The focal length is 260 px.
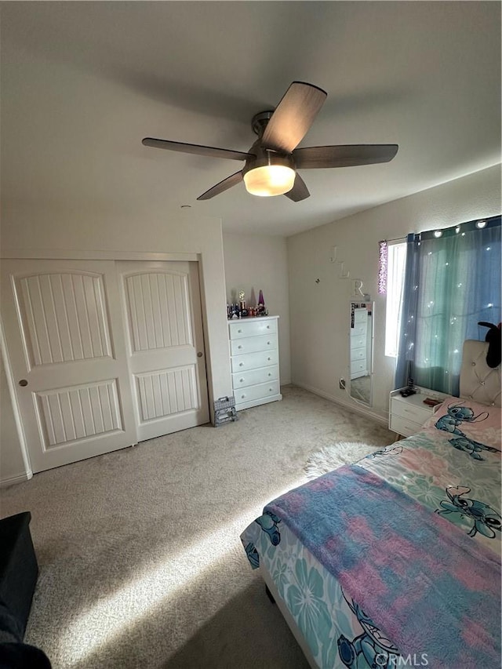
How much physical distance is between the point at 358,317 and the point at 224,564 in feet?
8.66

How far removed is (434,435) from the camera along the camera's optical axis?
175 centimetres

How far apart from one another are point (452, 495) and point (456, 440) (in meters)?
0.57

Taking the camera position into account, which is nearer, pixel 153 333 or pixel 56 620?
pixel 56 620

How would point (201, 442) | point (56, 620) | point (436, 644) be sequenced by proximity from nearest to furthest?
point (436, 644) < point (56, 620) < point (201, 442)

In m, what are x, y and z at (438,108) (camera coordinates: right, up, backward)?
(0.92, 1.12, -1.30)

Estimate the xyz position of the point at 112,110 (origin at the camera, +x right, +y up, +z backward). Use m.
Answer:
(-0.64, 1.03, -1.21)

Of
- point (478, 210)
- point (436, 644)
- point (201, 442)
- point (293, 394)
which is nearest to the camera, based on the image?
point (436, 644)

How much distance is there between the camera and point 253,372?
3.55m

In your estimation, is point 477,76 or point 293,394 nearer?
point 477,76

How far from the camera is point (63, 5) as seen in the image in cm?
77

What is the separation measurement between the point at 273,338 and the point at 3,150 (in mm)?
2974

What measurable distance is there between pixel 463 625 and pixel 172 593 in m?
1.32

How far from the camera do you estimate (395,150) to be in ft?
3.85

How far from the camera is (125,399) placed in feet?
9.00

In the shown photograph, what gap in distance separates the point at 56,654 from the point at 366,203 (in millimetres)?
3759

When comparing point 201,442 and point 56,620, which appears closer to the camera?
point 56,620

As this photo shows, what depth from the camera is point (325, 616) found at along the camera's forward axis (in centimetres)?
92

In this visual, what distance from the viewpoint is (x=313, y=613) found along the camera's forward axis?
97 cm

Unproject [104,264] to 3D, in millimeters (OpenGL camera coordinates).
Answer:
(-1399, 668, -2514)

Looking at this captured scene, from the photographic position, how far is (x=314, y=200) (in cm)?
250

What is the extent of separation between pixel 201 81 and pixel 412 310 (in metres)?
2.42

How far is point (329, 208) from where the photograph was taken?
9.10 feet
